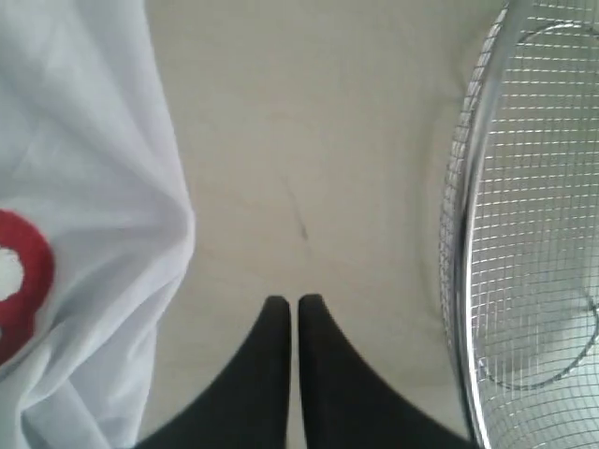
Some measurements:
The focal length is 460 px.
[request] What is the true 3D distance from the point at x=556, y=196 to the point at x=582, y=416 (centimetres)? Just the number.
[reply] 15.2
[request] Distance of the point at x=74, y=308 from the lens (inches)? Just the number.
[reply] 7.5
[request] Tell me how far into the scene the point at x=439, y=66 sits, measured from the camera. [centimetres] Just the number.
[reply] 22.6
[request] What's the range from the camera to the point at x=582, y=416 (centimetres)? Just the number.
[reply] 30.2
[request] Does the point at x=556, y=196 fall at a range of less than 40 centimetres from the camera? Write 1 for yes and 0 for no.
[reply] 1
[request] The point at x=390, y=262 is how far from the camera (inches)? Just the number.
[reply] 9.3
